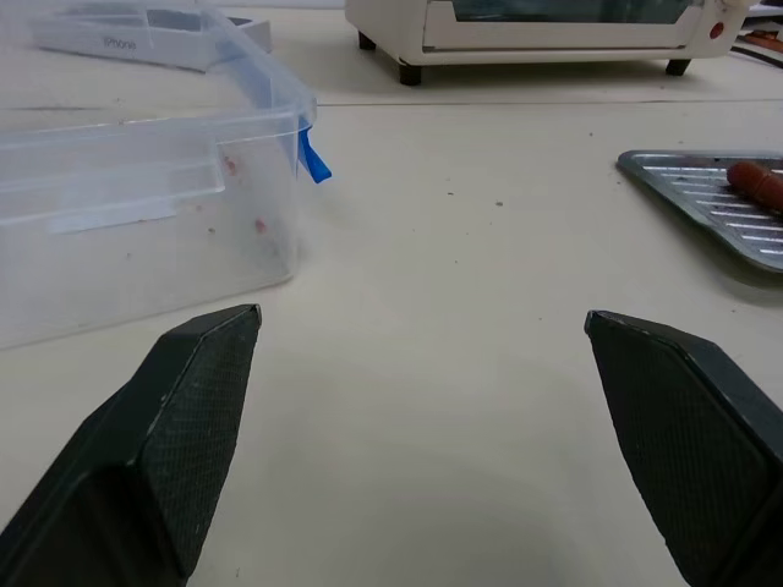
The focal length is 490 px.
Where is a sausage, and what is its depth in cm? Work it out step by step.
Pixel: (751, 177)
Opposite edges: (751, 199), (766, 168)
Size in pixels = √((766 − 751)² + (199 − 168)²) = 34 px
Real size ≈ 1.8 cm
Distance from the camera = focal length × real size / size in pixels = 490 × 1.8 / 34 = 25.9 cm
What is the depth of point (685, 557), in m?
0.068
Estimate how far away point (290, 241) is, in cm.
17.8
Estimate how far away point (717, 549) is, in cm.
6.3
